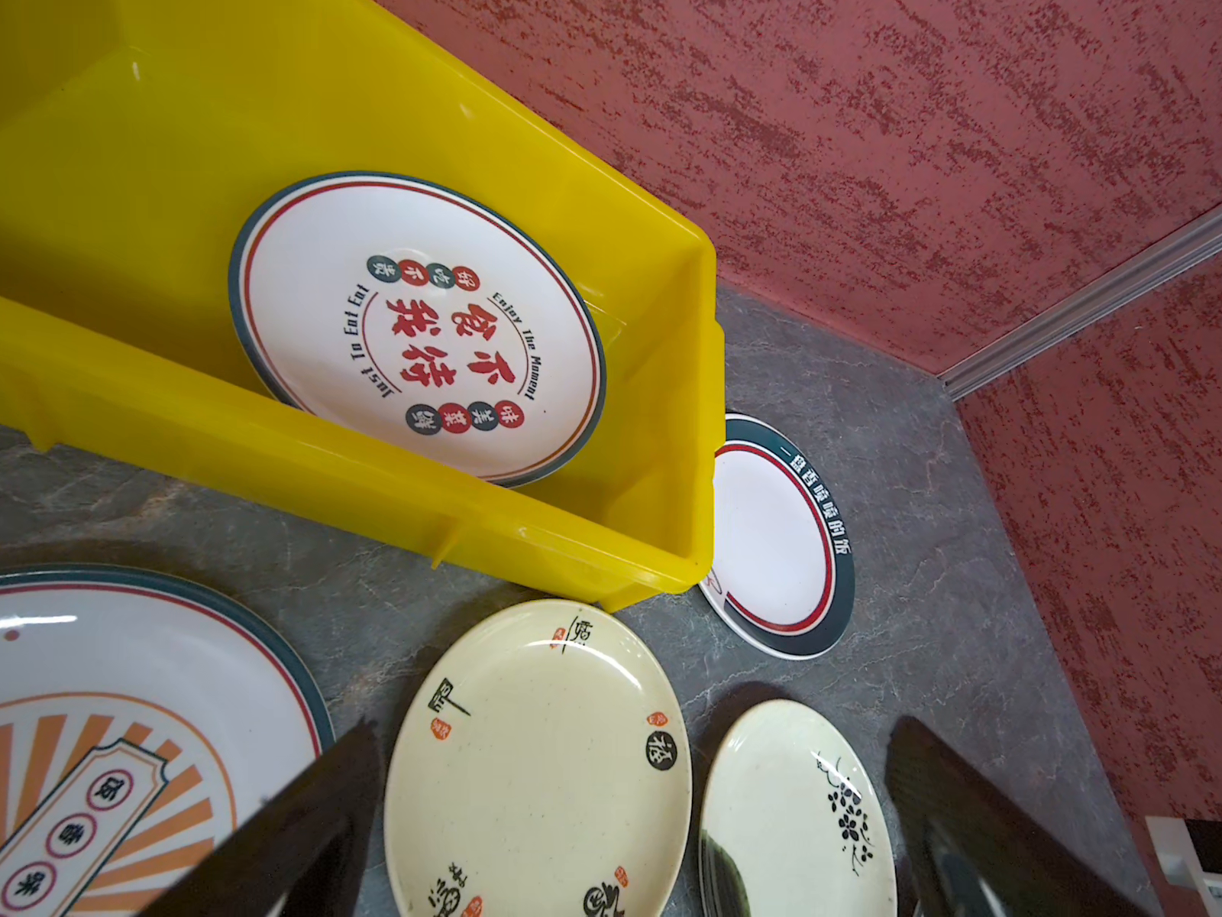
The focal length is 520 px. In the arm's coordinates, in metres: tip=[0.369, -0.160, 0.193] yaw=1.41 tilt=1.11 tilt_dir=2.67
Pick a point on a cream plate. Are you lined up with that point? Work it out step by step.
Cream plate: pixel (541, 762)
Where the gripper would land, going straight down: (417, 784)
Offset right in the picture ≈ 0.058 m
Offset up in the picture ≈ 0.009 m
Picture right, in the arm's axes = (cos(yaw), sin(yaw)) = (cos(1.41), sin(1.41)) = (0.160, 0.987)
Picture up, in the arm's axes = (-sin(yaw), cos(yaw)) = (-0.987, 0.160)
Move = offset right × picture right + offset up × picture up = 0.058 × (0.160, 0.987) + 0.009 × (-0.987, 0.160) = (0.000, 0.059) m
New position = tip + move = (0.369, -0.160) + (0.000, 0.059) = (0.369, -0.101) m
Length of the move = √(0.000² + 0.059²) = 0.059 m
Lined up (within 0.02 m)? 0.059 ≥ 0.02, so no
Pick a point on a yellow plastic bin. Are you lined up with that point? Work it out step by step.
Yellow plastic bin: pixel (108, 125)
Where the gripper would land, going straight down: (417, 784)
Offset right in the picture ≈ -0.211 m
Offset up in the picture ≈ 0.274 m
Picture right, in the arm's axes = (cos(yaw), sin(yaw)) = (cos(1.41), sin(1.41)) = (0.160, 0.987)
Picture up, in the arm's axes = (-sin(yaw), cos(yaw)) = (-0.987, 0.160)
Move = offset right × picture right + offset up × picture up = -0.211 × (0.160, 0.987) + 0.274 × (-0.987, 0.160) = (-0.304, -0.164) m
New position = tip + move = (0.369, -0.160) + (-0.304, -0.164) = (0.065, -0.324) m
Length of the move = √((-0.304)² + (-0.164)²) = 0.345 m
Lined up (within 0.02 m)? 0.345 ≥ 0.02, so no
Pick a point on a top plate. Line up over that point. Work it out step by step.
Top plate: pixel (413, 322)
Where the gripper would land, going straight down: (417, 784)
Offset right in the picture ≈ -0.049 m
Offset up in the picture ≈ 0.214 m
Picture right, in the arm's axes = (cos(yaw), sin(yaw)) = (cos(1.41), sin(1.41)) = (0.160, 0.987)
Picture up, in the arm's axes = (-sin(yaw), cos(yaw)) = (-0.987, 0.160)
Move = offset right × picture right + offset up × picture up = -0.049 × (0.160, 0.987) + 0.214 × (-0.987, 0.160) = (-0.219, -0.014) m
New position = tip + move = (0.369, -0.160) + (-0.219, -0.014) = (0.150, -0.174) m
Length of the move = √((-0.219)² + (-0.014)²) = 0.219 m
Lined up before the move (within 0.02 m)? 0.219 ≥ 0.02, so no
